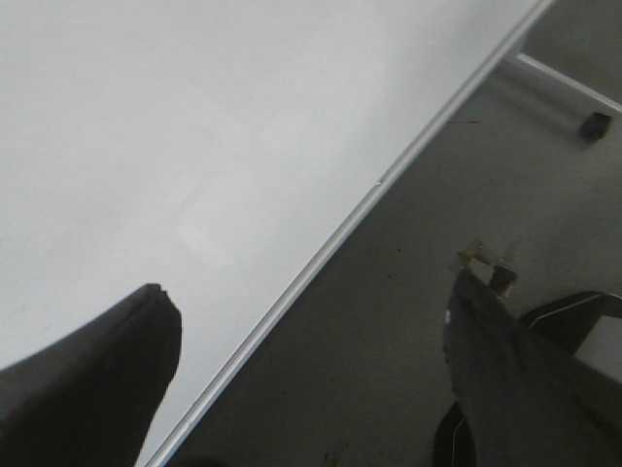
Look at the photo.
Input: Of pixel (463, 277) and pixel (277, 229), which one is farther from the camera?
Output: Pixel (277, 229).
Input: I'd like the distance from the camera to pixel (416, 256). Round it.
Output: 113 centimeters.
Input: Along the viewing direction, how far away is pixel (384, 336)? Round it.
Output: 108 centimeters.
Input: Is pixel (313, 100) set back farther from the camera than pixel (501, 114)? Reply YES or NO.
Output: NO.
